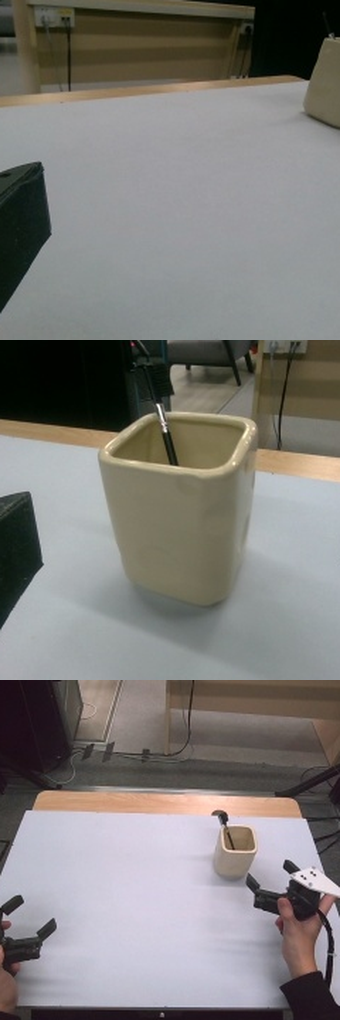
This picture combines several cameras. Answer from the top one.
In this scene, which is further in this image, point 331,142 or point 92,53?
point 92,53

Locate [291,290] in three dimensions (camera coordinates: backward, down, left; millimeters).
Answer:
(-191, 74, -75)

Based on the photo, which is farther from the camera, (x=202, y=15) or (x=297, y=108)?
(x=202, y=15)

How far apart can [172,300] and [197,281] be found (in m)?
0.02

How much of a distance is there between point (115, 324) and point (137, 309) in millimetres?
14

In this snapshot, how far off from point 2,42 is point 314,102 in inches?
156.28

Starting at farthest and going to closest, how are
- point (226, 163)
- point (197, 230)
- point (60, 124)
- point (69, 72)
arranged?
point (69, 72) → point (60, 124) → point (226, 163) → point (197, 230)

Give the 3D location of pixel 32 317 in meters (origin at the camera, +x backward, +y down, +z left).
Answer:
(-0.159, 0.076, 0.071)

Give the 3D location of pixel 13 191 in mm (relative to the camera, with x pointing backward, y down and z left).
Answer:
(-76, 5, 38)

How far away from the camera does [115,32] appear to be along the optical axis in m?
1.53

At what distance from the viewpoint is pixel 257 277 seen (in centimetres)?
19.7

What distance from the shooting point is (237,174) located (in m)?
0.30

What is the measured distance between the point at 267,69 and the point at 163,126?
4.341 feet

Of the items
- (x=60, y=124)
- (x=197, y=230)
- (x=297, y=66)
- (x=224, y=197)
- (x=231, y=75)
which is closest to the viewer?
(x=197, y=230)

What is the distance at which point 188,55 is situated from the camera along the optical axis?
177.0 cm

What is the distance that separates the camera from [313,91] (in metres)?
0.44

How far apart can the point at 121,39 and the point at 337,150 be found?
141.5cm

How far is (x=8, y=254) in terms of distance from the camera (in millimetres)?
72

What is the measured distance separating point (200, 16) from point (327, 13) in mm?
699

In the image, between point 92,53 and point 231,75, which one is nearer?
point 92,53

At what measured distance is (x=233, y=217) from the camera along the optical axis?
24.6 centimetres

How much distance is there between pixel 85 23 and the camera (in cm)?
145.5

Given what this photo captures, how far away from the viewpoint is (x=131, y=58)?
163.0 cm
